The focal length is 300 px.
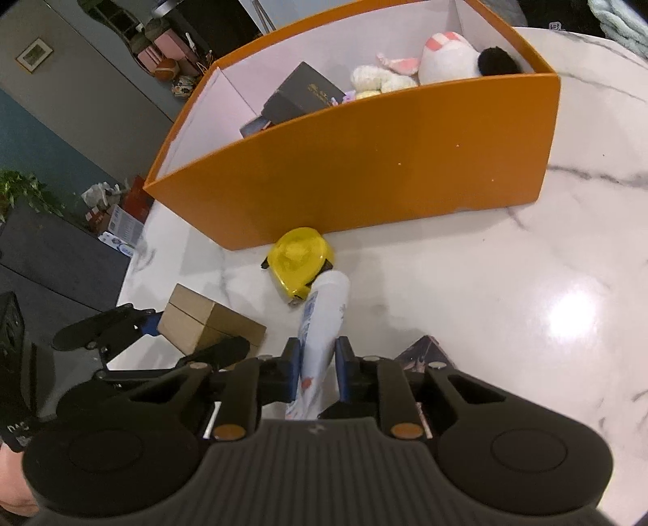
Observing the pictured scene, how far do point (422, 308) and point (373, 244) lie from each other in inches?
2.51

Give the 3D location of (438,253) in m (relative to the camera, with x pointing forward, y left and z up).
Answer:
(0.207, -0.082, 0.016)

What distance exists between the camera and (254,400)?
0.231ft

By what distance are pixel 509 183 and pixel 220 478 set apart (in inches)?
8.52

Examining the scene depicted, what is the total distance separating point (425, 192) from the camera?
19.1 centimetres

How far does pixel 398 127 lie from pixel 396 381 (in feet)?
0.42

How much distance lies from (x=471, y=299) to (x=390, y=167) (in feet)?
0.33

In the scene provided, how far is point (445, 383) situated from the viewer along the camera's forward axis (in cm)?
7.7

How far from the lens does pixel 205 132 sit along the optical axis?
0.26 m

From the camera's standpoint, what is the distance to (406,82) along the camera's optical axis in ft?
0.66

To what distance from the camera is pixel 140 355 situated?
0.925ft

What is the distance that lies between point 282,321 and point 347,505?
196 mm

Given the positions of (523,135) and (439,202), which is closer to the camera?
(523,135)

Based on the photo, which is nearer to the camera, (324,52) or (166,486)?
(166,486)

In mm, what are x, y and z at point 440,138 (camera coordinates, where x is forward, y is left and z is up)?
(146, -64, 76)

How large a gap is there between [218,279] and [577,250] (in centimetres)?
30.9

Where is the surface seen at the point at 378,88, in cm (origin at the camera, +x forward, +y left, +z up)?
(21.6, -4.6, 15.9)

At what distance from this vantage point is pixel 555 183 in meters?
0.19

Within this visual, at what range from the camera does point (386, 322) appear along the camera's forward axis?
0.661 ft

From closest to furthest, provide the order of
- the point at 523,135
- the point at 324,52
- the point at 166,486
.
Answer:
the point at 166,486, the point at 523,135, the point at 324,52

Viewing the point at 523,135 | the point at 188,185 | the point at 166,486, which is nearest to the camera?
the point at 166,486

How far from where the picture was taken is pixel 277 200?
0.21 meters
